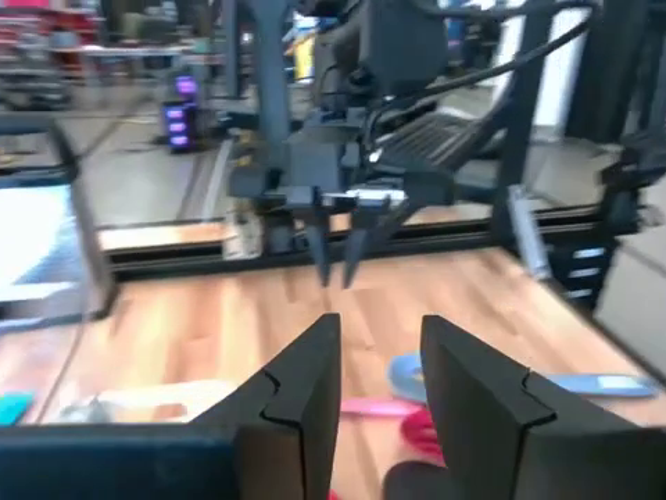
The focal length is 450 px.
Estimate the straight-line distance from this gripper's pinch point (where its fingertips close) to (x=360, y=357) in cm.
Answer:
40.6

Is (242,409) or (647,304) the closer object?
(242,409)

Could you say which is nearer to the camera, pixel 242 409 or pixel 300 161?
pixel 242 409

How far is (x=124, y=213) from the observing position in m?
2.80

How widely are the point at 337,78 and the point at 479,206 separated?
0.60 metres

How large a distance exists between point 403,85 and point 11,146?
0.43 meters

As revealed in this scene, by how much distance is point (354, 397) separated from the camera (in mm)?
449

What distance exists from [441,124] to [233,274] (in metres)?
0.72

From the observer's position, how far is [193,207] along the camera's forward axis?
2.90 m

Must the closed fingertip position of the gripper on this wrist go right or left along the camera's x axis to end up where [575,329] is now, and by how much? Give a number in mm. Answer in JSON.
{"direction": "right", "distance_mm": 288}

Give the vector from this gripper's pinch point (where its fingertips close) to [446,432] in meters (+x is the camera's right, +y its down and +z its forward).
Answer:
(0.010, 0.015, -0.023)

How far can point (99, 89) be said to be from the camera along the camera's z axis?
4.51 meters

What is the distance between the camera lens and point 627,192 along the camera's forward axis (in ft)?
2.52

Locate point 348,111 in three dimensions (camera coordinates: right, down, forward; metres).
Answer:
(0.013, -0.107, 0.349)

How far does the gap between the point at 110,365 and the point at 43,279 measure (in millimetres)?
145

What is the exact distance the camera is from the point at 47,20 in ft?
13.58

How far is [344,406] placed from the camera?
43.6cm

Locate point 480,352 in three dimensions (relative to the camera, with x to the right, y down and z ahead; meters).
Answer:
(0.027, 0.019, 0.082)

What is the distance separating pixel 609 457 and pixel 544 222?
830 millimetres

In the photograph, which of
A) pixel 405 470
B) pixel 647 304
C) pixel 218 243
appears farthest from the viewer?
pixel 647 304

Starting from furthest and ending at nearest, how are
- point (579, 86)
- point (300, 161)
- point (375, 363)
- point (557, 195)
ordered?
point (579, 86)
point (557, 195)
point (375, 363)
point (300, 161)

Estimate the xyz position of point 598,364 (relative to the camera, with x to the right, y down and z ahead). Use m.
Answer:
(0.296, 0.128, 0.491)

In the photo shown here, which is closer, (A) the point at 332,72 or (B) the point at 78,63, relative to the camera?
(A) the point at 332,72

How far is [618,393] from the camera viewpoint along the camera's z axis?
0.45m

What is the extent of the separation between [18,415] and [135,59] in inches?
191.09

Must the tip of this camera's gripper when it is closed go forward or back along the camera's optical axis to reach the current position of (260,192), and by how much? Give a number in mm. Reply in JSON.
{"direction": "forward", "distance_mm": 261}

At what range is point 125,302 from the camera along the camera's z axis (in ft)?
1.95
